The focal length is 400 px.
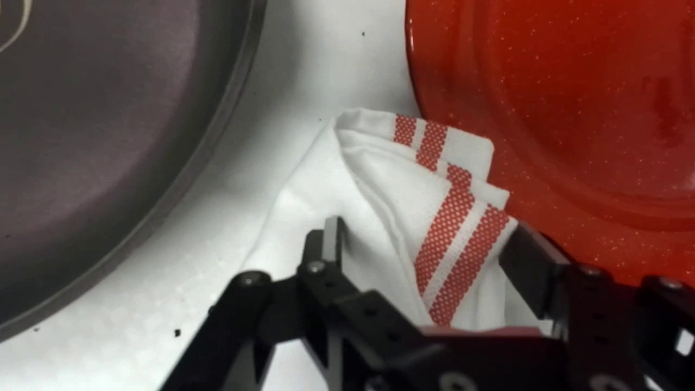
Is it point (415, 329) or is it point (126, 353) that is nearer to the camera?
point (415, 329)

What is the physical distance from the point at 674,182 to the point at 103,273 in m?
0.26

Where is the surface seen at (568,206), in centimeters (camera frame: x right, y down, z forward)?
(10.3, 0.5, 18.6)

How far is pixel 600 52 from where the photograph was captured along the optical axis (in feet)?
0.66

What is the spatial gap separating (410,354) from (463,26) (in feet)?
0.53

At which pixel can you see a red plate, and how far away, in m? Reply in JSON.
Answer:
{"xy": [592, 103], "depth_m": 0.199}

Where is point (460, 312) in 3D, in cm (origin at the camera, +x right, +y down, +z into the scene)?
(4.5, 4.6, 15.9)

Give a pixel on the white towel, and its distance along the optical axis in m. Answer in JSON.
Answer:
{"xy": [374, 174], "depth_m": 0.157}

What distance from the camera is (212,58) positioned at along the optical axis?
192 millimetres

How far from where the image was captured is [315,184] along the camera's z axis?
0.523ft

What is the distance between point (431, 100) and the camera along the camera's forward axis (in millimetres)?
178

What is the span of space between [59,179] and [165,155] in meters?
0.05

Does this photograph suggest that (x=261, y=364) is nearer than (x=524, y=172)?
Yes

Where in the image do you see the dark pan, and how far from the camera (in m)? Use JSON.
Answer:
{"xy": [103, 130], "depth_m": 0.191}

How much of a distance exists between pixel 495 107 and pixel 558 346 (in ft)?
0.41

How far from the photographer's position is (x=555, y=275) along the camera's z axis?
13.1 centimetres

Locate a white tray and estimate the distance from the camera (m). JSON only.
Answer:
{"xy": [326, 60], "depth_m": 0.198}

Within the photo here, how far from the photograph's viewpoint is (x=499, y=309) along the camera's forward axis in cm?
16.6

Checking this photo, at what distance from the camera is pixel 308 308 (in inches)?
4.49

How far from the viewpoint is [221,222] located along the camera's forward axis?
0.19 metres
